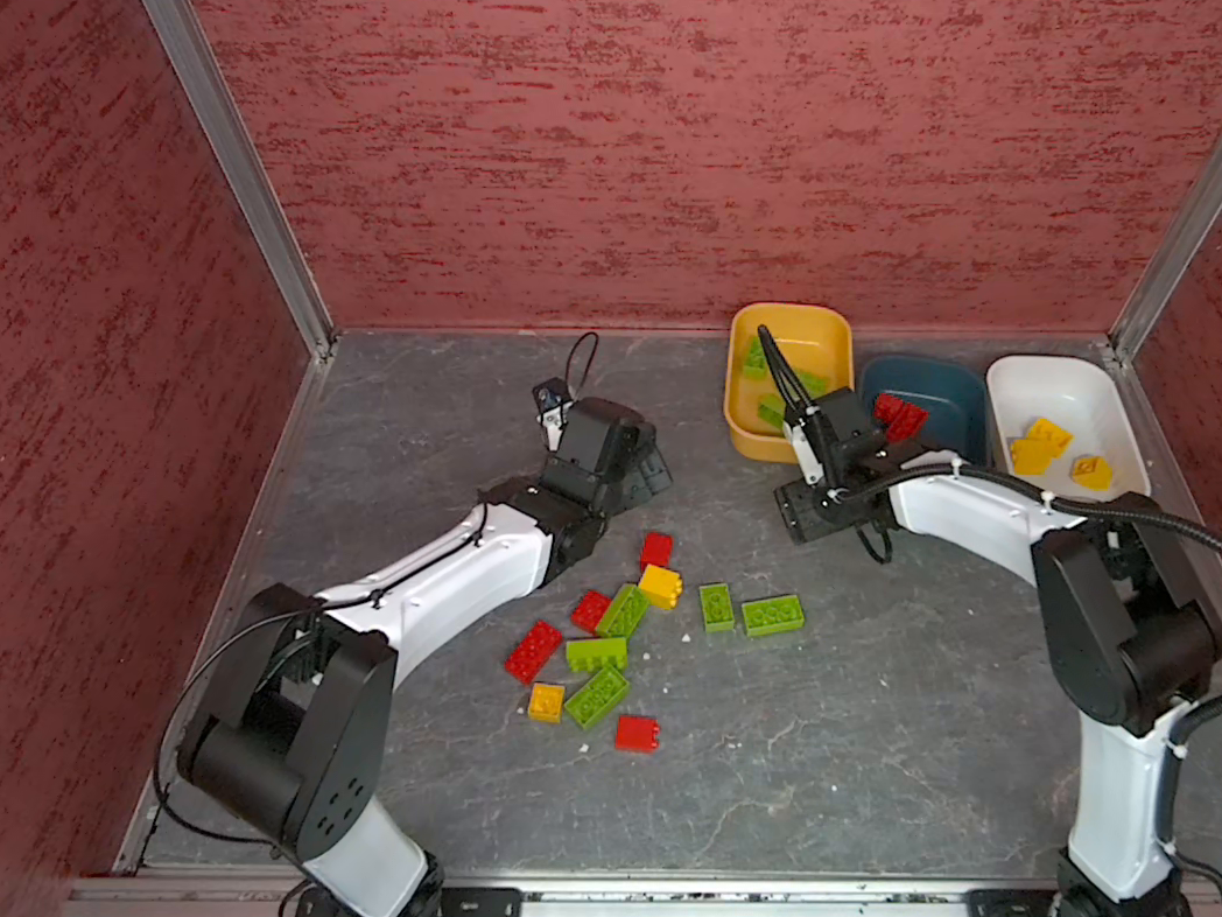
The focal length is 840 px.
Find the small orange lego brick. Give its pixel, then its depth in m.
(546, 704), 0.883 m
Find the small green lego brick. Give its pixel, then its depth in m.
(717, 604), 0.947 m
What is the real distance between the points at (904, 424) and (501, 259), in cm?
59.0
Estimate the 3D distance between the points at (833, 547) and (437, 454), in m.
0.521
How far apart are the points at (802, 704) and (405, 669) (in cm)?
50.5
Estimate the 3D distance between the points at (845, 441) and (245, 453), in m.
0.768
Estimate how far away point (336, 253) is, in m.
1.164
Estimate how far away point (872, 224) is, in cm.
111.9
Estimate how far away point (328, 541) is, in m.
1.014
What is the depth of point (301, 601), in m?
0.483
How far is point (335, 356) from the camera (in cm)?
124.4
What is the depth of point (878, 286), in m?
1.201
